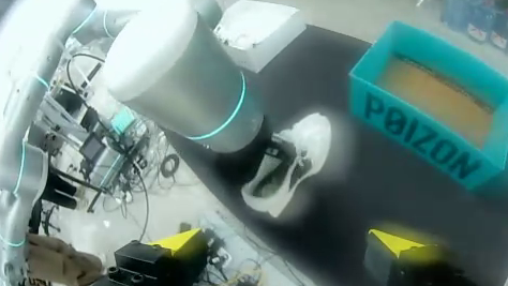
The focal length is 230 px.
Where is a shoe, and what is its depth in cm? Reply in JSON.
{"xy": [294, 161], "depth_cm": 47.9}
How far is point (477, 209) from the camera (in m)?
0.409
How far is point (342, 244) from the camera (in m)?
0.475
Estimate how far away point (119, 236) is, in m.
1.525
